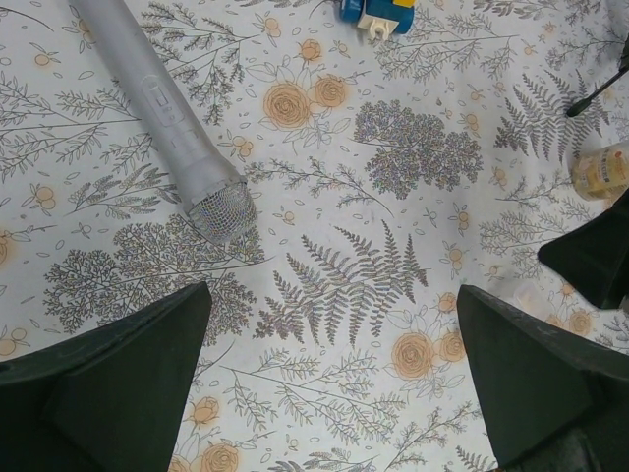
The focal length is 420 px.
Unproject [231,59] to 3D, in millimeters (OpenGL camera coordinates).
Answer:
(-67, 143, -348)

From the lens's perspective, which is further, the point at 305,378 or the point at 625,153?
the point at 625,153

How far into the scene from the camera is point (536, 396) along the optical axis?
3.41 inches

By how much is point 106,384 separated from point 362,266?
28.3 centimetres

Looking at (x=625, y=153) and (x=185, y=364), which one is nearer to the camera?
(x=185, y=364)

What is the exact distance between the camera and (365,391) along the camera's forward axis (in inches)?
13.65

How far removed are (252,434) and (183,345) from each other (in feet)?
0.75

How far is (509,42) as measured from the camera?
1.375 feet

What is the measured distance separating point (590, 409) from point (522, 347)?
0.086 feet

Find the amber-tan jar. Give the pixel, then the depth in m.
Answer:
(620, 163), 0.369 m

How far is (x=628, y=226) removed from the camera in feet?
0.81

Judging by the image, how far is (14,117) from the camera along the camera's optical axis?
1.006 ft

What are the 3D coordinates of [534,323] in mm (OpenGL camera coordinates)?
(55, -22, -102)

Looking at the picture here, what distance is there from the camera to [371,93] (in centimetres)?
37.5

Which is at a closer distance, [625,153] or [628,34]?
[625,153]

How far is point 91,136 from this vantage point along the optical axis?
0.32 m

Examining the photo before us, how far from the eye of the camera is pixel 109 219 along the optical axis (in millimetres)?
314

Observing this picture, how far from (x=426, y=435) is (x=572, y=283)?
0.582ft
